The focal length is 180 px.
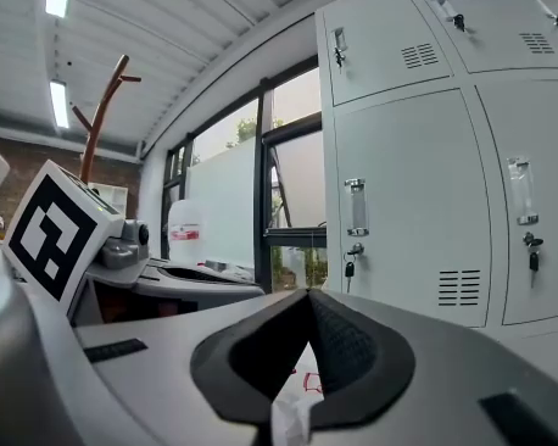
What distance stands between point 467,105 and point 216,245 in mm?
2185

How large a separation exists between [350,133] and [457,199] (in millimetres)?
233

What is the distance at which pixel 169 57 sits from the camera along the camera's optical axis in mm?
1403

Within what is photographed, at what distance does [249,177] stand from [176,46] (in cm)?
158.6

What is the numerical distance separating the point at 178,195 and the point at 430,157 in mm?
3203

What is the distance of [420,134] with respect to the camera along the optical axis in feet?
0.766

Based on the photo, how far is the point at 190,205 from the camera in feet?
4.014

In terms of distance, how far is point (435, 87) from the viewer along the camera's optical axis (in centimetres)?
20.3

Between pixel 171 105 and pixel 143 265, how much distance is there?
3089 mm

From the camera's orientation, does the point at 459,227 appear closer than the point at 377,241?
Yes

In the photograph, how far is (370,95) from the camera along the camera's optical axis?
0.945 feet

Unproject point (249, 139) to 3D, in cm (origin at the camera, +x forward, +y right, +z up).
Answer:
(170.3, -31.2, 81.0)

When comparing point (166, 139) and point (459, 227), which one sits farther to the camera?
point (166, 139)

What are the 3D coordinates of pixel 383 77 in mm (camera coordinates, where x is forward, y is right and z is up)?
(266, 205, 296)

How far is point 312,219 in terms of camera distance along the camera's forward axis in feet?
4.450

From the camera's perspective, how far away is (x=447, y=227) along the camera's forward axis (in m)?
0.215

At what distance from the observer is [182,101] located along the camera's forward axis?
195.4 cm

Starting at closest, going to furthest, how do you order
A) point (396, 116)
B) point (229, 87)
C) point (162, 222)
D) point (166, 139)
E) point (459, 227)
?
point (459, 227) → point (396, 116) → point (229, 87) → point (166, 139) → point (162, 222)

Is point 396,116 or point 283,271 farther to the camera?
point 283,271

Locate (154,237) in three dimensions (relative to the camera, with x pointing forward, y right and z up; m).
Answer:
(3.145, -2.278, -0.299)

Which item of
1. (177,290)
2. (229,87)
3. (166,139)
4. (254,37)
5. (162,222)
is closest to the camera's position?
(177,290)

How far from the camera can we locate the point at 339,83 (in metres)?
0.333

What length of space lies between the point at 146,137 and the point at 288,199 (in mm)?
3399
